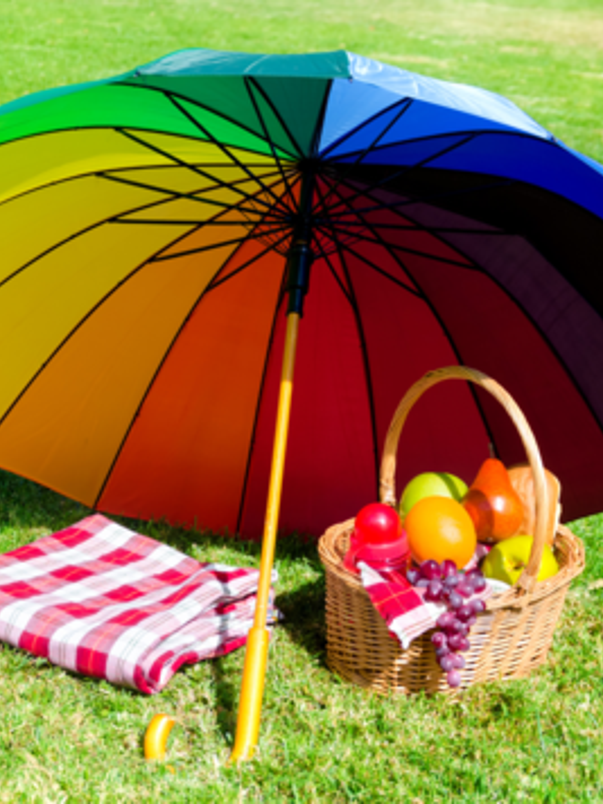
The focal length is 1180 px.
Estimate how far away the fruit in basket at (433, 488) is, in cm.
327.5
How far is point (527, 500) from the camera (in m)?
3.185
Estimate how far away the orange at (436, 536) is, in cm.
301.2
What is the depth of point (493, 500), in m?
3.154
